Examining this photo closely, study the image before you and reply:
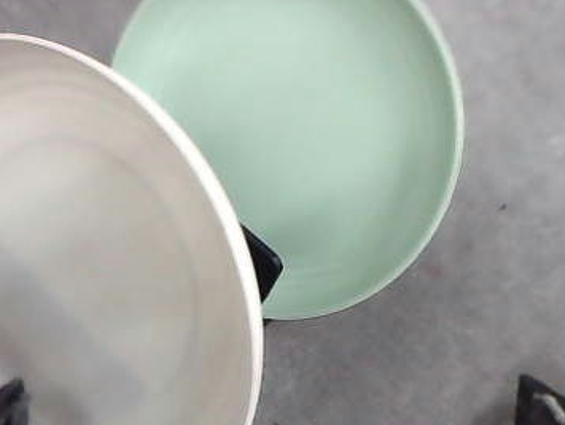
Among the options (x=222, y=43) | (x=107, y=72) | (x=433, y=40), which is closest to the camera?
(x=107, y=72)

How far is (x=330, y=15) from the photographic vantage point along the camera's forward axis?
38.7 cm

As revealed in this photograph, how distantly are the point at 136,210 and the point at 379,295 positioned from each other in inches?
8.60

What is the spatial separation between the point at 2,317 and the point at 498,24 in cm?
53.0

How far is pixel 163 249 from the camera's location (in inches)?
11.45

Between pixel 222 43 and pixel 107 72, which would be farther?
pixel 222 43

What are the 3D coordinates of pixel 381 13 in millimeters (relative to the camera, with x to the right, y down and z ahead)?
(50, -101, 369)

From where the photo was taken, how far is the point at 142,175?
0.285 metres

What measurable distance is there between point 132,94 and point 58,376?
0.155 meters

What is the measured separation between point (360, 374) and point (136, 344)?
0.544ft

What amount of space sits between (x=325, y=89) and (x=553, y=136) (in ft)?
0.953

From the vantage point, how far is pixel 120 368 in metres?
0.315

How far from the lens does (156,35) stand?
0.411m

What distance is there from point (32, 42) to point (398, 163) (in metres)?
0.196

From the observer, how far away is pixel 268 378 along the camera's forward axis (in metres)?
0.410

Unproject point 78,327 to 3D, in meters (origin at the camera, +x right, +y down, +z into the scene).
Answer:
(-0.091, 0.051, 0.321)

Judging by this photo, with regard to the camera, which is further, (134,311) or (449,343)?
(449,343)

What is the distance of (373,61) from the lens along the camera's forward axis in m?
0.381

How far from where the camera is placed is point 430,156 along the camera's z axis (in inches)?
14.41

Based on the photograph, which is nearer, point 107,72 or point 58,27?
point 107,72

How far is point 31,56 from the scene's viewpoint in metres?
0.274

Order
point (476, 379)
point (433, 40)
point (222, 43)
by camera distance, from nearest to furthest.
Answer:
point (433, 40)
point (222, 43)
point (476, 379)

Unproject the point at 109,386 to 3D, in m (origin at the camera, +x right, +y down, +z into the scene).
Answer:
(-0.077, 0.077, 0.319)
